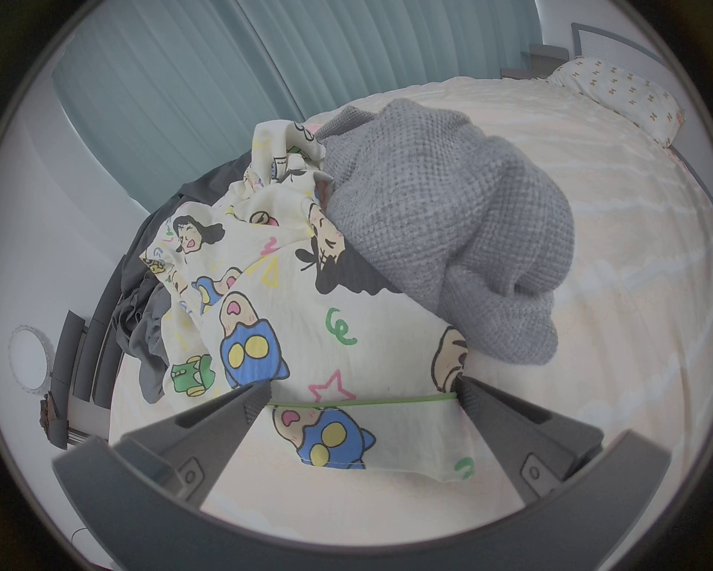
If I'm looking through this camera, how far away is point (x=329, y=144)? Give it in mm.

146 millimeters

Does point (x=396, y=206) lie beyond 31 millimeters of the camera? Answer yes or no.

yes

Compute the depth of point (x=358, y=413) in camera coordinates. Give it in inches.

3.2 inches

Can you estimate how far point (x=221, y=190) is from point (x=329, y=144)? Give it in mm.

204 millimeters

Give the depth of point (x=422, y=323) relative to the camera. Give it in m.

0.080 meters

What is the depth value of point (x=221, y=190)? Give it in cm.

23.7 centimeters

